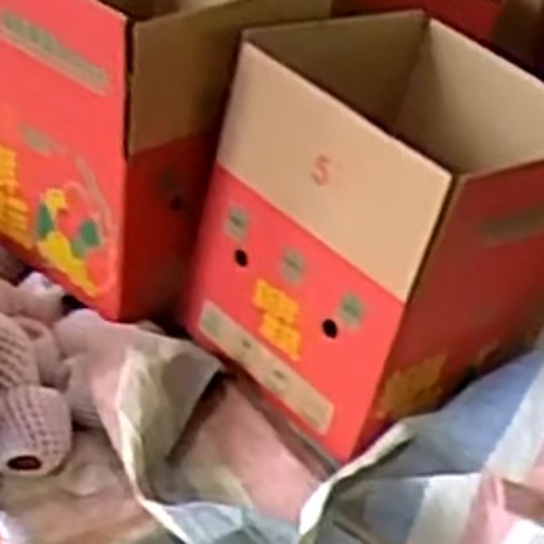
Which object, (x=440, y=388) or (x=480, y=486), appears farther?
(x=440, y=388)

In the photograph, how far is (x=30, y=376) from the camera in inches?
46.25

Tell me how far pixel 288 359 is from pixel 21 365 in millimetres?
250

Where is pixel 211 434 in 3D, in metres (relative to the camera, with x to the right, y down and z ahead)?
(-0.055, 0.149, 1.180)

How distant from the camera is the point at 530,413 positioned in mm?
1180

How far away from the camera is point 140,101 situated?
1.15 m

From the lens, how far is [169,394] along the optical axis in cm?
115.8

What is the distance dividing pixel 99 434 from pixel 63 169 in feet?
0.85

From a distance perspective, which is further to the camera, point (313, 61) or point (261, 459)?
point (313, 61)

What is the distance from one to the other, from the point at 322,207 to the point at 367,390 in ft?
0.56

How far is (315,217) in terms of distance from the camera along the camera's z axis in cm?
115.4

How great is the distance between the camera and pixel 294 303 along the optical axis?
3.966 ft

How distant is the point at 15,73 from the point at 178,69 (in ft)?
0.63

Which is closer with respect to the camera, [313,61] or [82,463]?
[82,463]

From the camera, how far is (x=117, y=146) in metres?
1.18

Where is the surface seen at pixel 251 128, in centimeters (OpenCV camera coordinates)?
(-1.9, -13.0, 119.5)

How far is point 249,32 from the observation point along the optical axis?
1197mm

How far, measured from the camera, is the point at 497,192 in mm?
1123

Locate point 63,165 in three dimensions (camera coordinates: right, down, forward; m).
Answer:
(-0.200, -0.102, 1.247)

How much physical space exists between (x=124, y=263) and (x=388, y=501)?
1.184 feet

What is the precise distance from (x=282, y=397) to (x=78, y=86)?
346mm
